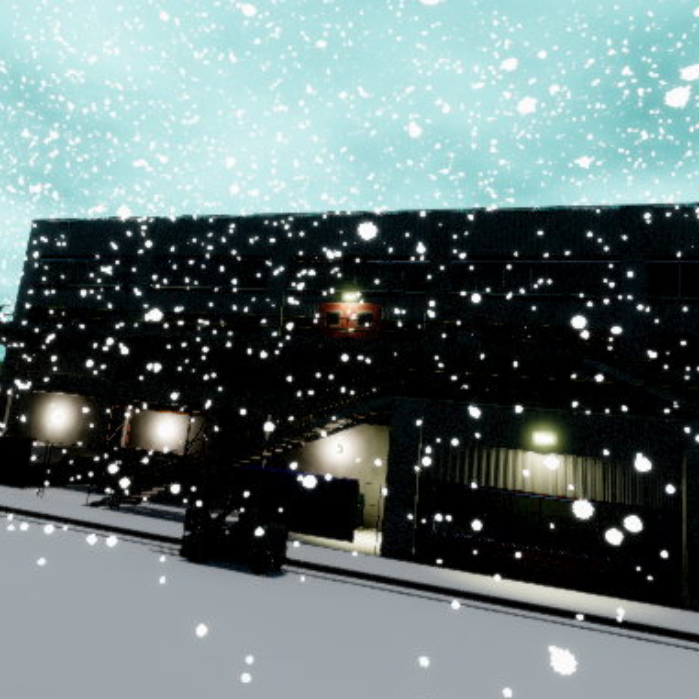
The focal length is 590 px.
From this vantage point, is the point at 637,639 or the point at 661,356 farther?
the point at 661,356

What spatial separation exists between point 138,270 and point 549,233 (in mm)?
21087

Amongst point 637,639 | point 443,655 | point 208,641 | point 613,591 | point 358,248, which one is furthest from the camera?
point 358,248

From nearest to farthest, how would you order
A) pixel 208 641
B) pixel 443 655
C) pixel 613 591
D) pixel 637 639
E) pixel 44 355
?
pixel 208 641, pixel 443 655, pixel 637 639, pixel 613 591, pixel 44 355

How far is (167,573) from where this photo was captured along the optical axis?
13.2 meters

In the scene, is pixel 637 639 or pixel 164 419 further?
pixel 164 419

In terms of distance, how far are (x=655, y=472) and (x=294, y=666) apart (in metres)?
13.0

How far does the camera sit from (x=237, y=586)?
510 inches

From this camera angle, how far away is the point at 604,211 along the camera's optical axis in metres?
27.4

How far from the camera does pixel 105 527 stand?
55.7 ft

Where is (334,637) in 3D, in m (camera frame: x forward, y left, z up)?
(10.33, 0.32, -4.98)

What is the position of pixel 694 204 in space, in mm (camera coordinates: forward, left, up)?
(26496, -14173, 6124)

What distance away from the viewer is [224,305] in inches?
1192

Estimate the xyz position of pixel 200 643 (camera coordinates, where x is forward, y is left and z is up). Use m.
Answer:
(8.95, 2.34, -4.53)

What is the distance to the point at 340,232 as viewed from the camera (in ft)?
95.3

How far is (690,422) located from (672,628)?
19.5ft

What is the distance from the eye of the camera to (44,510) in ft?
58.4

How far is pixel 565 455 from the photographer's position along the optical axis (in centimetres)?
1820

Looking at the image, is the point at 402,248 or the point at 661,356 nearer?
the point at 661,356

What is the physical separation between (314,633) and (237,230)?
79.5 feet

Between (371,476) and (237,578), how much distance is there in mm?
13883

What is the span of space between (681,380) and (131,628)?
2355 centimetres

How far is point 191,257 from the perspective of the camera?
103ft
